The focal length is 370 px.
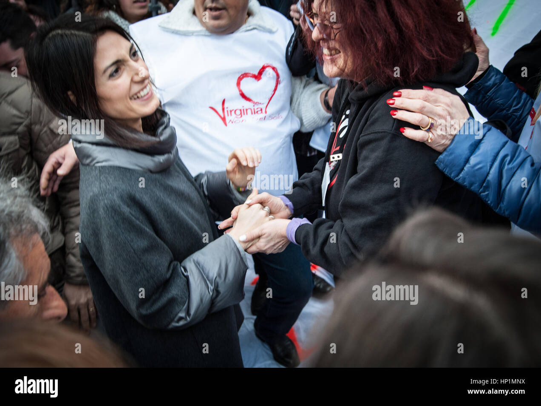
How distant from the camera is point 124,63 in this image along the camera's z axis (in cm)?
129

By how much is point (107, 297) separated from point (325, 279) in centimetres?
178

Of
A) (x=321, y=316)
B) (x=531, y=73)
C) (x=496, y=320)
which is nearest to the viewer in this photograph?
(x=496, y=320)

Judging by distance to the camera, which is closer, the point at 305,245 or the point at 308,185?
the point at 305,245

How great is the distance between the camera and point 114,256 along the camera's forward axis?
107cm

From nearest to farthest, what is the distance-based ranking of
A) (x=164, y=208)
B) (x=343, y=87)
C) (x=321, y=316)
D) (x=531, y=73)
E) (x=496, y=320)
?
(x=496, y=320) → (x=321, y=316) → (x=164, y=208) → (x=343, y=87) → (x=531, y=73)

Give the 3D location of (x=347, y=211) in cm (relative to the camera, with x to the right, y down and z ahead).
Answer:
(22, 2, 109)

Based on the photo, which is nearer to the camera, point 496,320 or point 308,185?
point 496,320

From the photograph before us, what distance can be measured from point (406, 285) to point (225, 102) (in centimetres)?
161

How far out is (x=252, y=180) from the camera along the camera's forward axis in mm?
1718

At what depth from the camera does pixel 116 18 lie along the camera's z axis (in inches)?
93.1

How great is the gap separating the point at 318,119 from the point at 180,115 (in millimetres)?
789

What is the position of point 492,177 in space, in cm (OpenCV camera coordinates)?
(62, -7, 104)

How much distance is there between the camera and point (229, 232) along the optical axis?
1.40 metres

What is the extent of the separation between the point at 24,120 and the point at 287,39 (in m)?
1.36

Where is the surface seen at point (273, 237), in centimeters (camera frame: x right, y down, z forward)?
(1, 13, 141)

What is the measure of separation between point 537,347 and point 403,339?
0.50 ft

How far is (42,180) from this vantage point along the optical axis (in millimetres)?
1597

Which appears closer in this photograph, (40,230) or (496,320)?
(496,320)

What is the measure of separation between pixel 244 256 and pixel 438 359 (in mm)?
906

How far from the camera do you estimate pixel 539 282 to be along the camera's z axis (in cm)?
47

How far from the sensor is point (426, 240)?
599 millimetres

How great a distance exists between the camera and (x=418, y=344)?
1.59 ft
